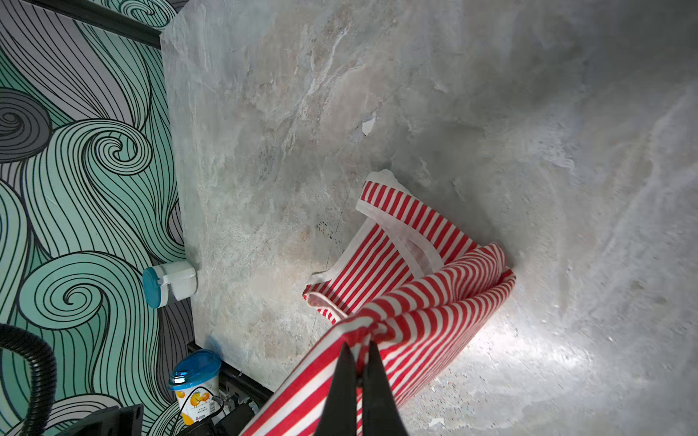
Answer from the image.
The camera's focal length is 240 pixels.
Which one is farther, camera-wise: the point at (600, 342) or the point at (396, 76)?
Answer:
The point at (396, 76) is more distant.
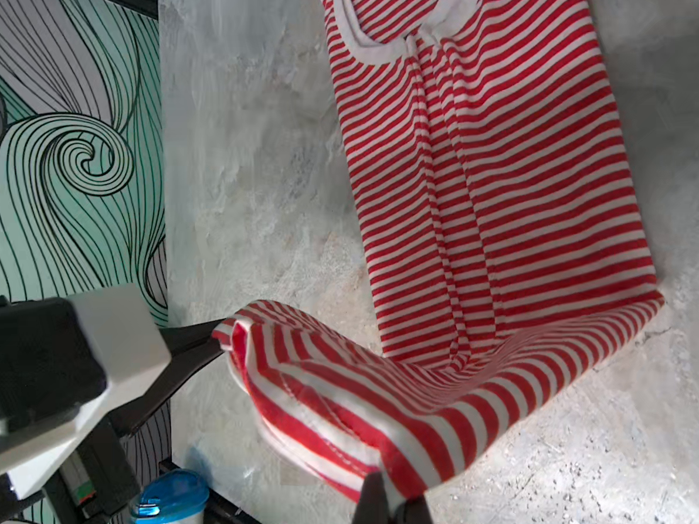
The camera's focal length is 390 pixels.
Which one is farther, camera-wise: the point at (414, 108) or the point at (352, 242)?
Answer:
The point at (352, 242) is more distant.
